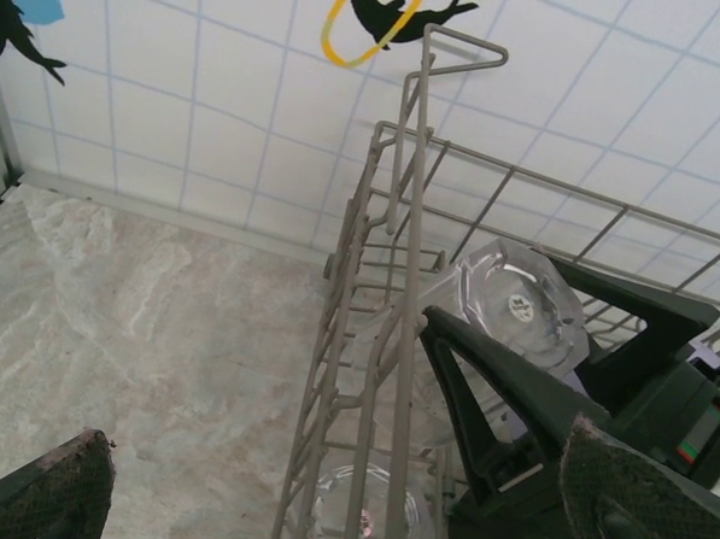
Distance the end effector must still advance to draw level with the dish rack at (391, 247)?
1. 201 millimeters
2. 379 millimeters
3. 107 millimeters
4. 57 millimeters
2. 379 millimeters

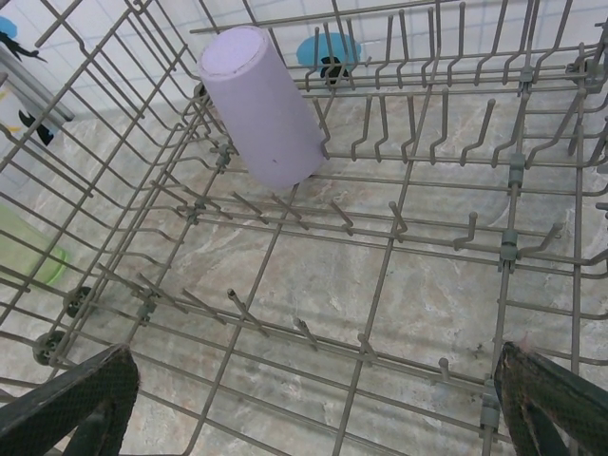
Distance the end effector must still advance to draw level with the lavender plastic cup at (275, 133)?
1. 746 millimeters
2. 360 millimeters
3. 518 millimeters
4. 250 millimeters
4. 250 millimeters

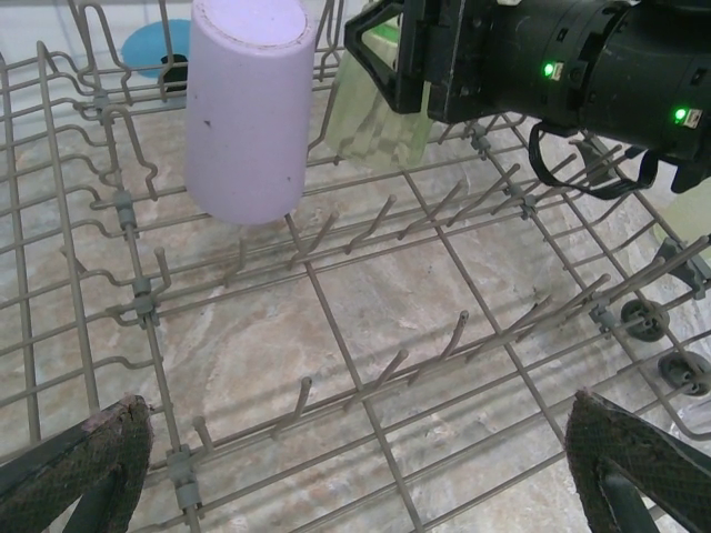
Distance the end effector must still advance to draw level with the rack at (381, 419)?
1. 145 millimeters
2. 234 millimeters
1. 145 millimeters

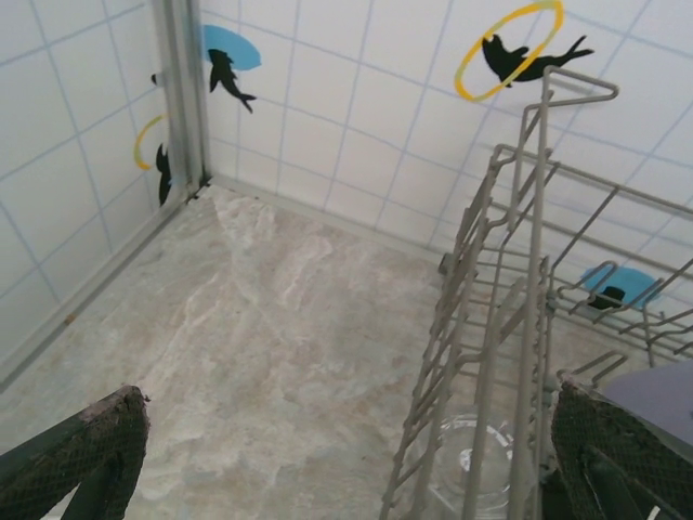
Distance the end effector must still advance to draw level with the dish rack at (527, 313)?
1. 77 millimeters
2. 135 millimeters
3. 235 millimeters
1. 77 millimeters

